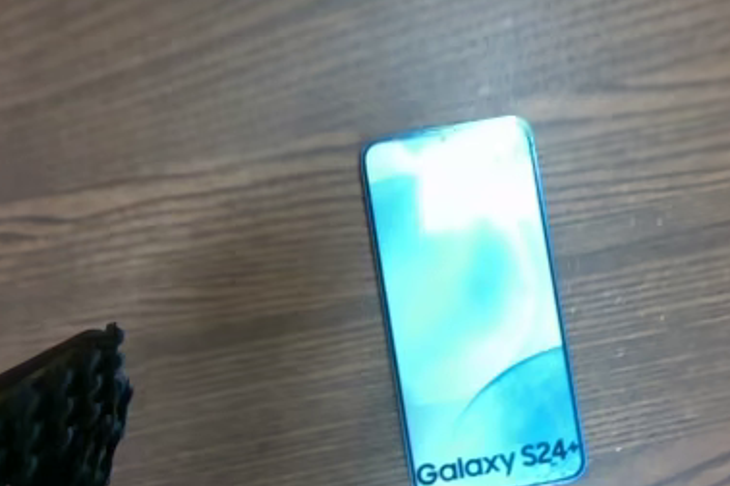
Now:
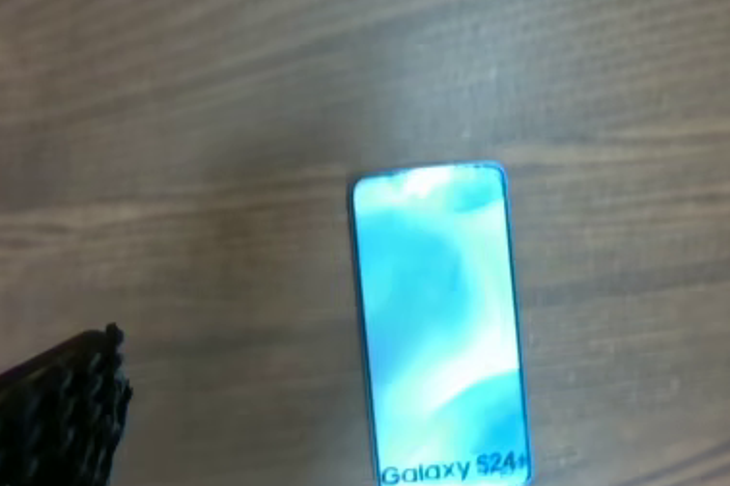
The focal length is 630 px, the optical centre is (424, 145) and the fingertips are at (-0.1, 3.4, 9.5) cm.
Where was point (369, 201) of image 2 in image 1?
[384, 169]
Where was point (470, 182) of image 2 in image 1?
[493, 141]
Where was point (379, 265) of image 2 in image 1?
[399, 238]
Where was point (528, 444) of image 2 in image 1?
[578, 430]
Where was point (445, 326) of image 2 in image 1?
[476, 302]
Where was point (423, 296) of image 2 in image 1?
[450, 270]
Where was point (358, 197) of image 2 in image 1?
[371, 165]
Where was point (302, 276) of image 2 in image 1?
[315, 256]
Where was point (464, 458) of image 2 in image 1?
[507, 449]
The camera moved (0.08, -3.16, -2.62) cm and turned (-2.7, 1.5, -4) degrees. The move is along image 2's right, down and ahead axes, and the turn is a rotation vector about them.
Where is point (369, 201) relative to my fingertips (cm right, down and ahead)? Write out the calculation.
In image 1: (384, 169)
Lens distortion: small
Without the rotation = (384, 169) rotated by (2.7, -1.5, 4) degrees = (367, 136)
Shift in y = 136 - 201 = -65 px
Pixels from centre = 136 - 145 = -9 px
Depth = (focal length × move down - pixels from centre × move ahead) / shift = (630 × (-3.16) - (-9) × (-2.62)) / (-65) = (-1990.8 - 23.58) / (-65) = -2014.38 / (-65) = 31.0 cm
Right of the camera = (x - centre x) × depth / focal length = (369 - 424) × 31.0 / 630 = -2.7 cm
Down from the camera = (y - centre y) × depth / focal length = (201 - 145) × 31.0 / 630 = 2.8 cm
Offset = (right, down, depth) - fingertips = (-2.7, 2.8, 31.0) - (-0.1, 3.4, 9.5) = (-2.6, -0.6, 21.5) cm
Would closing now pinch that exact spot? no
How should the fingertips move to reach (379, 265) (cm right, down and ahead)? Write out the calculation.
In image 1: (399, 238)
Lens distortion: small
Without the rotation = (399, 238) rotated by (2.7, -1.5, 4) degrees = (377, 205)
Shift in y = 205 - 265 = -60 px
Pixels from centre = 205 - 145 = 60 px
Depth = (focal length × move down - pixels from centre × move ahead) / shift = (630 × (-3.16) - 60 × (-2.62)) / (-60) = (-1990.8 - (-157.2)) / (-60) = -1833.6 / (-60) = 30.6 cm
Right of the camera = (x - centre x) × depth / focal length = (379 - 424) × 30.6 / 630 = -2.2 cm
Down from the camera = (y - centre y) × depth / focal length = (265 - 145) × 30.6 / 630 = 5.8 cm
Offset = (right, down, depth) - fingertips = (-2.2, 5.8, 30.6) - (-0.1, 3.4, 9.5) = (-2.1, 2.4, 21.1) cm
Would closing now pinch that exact spot? no
